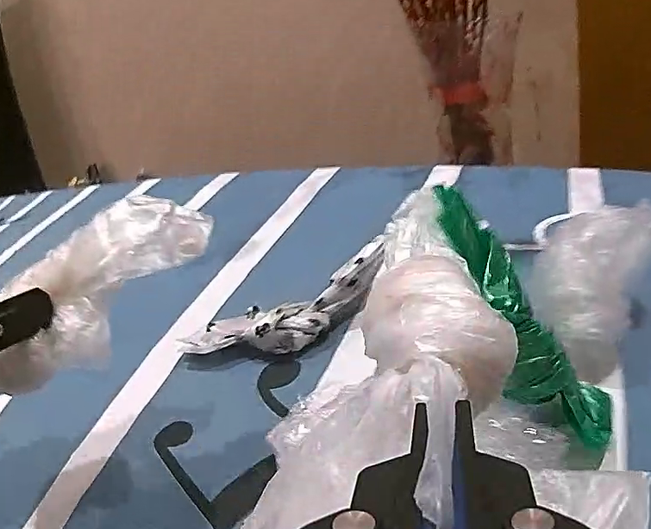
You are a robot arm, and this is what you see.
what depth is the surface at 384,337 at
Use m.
0.147 m
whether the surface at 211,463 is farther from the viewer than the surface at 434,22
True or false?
false
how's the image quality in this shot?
a bit soft and grainy
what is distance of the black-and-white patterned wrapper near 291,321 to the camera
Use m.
0.306 m
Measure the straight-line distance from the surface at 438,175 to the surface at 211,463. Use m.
0.343 m
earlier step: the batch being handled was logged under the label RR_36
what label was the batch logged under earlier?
the batch was logged under the label RR_36.
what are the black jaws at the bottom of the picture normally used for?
gripping and picking things up
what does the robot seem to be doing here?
it seems to be picking up or sorting crumpled plastic bags on a table.
